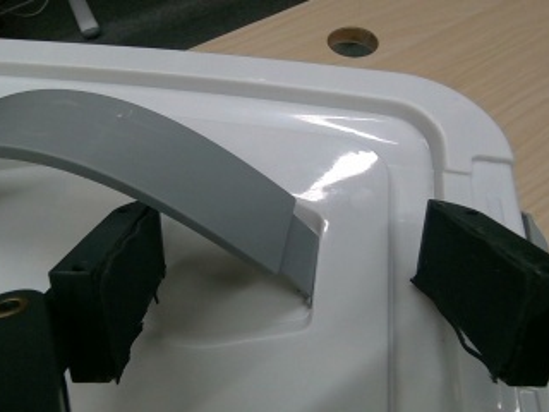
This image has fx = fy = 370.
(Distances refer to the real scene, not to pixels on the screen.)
As the crow flies, the spot at [314, 290] to the spot at [193, 184] is 6.3 centimeters.
In camera coordinates, the spot at [193, 184] has a depth of 8.8 centimeters.
Taking depth into account, the spot at [333, 390] and the spot at [180, 280] are 6.3 centimeters apart.
Between the spot at [333, 390] and the spot at [314, 290], the one closer to the camera is the spot at [333, 390].
From the viewpoint of this photo, the spot at [180, 280] is 13.2 centimeters away.
